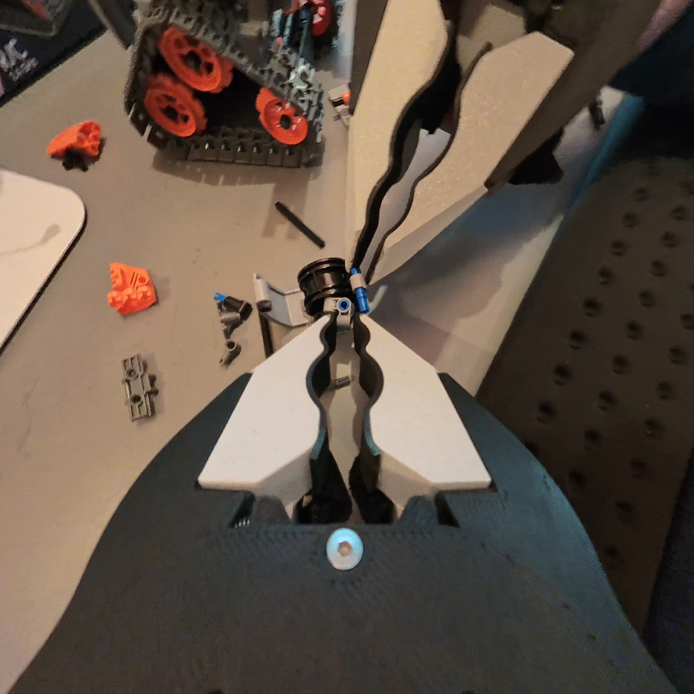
Measured from the camera, the point at (201,51) sits behind the point at (462,175) by 5.5 centimeters.
Between the point at (314,49) and the point at (304,189), the more distant from the lens is the point at (314,49).
The point at (80,113) has a depth from the camera of 23.5 centimeters.
In this photo, of the point at (558,438) and the point at (601,276), the more distant one is the point at (601,276).
